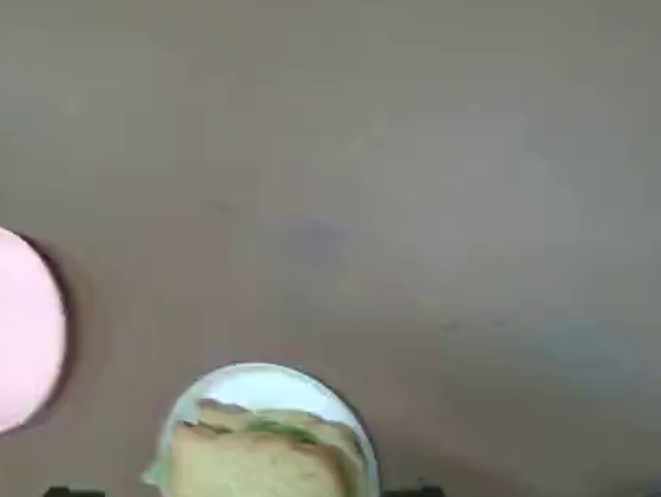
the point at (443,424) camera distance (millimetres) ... 476
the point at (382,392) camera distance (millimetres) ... 489
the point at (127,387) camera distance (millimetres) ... 549
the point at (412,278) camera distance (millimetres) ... 488
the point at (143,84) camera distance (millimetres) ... 556
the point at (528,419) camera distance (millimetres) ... 461
